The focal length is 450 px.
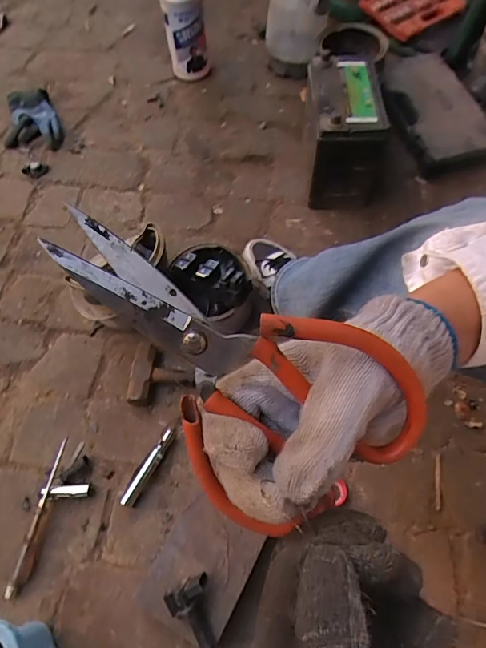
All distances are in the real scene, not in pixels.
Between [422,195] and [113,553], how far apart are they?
0.903 metres

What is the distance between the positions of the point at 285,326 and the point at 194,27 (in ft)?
2.875

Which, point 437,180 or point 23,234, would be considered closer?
point 23,234

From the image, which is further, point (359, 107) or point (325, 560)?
point (359, 107)

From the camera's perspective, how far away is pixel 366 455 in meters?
0.231

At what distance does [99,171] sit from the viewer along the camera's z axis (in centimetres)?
93.1

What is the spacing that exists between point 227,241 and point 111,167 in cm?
29.4

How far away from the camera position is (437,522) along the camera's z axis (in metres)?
0.685

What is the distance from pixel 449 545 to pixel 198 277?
549mm

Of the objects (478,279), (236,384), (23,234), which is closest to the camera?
(236,384)

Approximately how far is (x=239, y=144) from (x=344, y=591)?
3.006 feet

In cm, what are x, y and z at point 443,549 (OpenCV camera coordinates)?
(29.2, 32.8, 66.4)

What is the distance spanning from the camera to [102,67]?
104.0 centimetres

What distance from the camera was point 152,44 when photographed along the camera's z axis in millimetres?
976

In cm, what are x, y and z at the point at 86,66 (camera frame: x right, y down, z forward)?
(-37.6, -62.0, 104.8)

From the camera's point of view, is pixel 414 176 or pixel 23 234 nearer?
pixel 23 234

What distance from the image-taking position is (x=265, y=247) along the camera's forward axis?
0.811 meters

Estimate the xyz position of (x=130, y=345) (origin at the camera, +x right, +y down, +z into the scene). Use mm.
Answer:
(-187, 35, 745)

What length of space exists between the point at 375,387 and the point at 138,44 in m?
1.069

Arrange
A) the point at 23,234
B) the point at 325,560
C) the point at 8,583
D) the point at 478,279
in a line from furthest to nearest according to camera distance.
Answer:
1. the point at 23,234
2. the point at 8,583
3. the point at 478,279
4. the point at 325,560

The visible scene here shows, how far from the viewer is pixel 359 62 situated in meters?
0.770

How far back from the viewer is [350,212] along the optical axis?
0.879 m

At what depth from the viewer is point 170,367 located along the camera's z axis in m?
0.752
